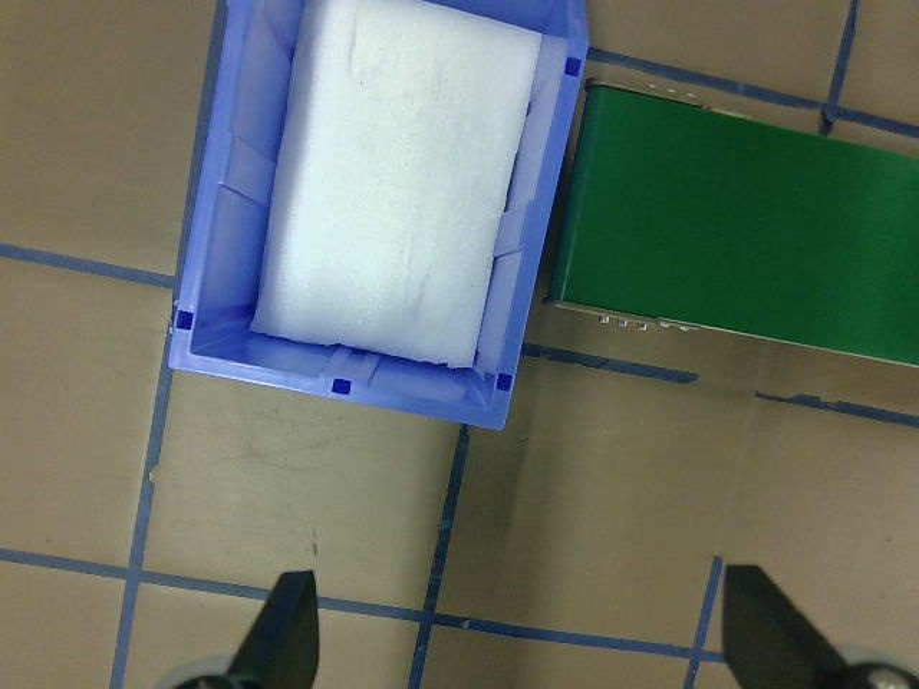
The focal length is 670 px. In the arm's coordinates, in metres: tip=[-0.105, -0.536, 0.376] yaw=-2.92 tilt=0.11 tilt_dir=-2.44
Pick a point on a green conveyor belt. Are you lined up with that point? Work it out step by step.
Green conveyor belt: pixel (710, 218)
Spot straight below the gripper: (449, 419)
Offset right in the picture ~ 0.192 m
Offset up in the picture ~ 0.126 m
Picture right, in the arm's axes = (cos(yaw), sin(yaw)) = (cos(-2.92), sin(-2.92)) = (-0.976, -0.220)
Picture up, in the arm's axes = (-sin(yaw), cos(yaw)) = (0.220, -0.976)
Move = offset right * picture right + offset up * picture up = 0.192 * (-0.976, -0.220) + 0.126 * (0.220, -0.976) = (-0.160, -0.165) m
Goal = tip + move = (-0.105, -0.536) + (-0.160, -0.165) = (-0.265, -0.701) m
Length of the move = sqrt((-0.160)**2 + (-0.165)**2) = 0.230 m
Lined up (within 0.02 m)? 0.230 >= 0.02, so no
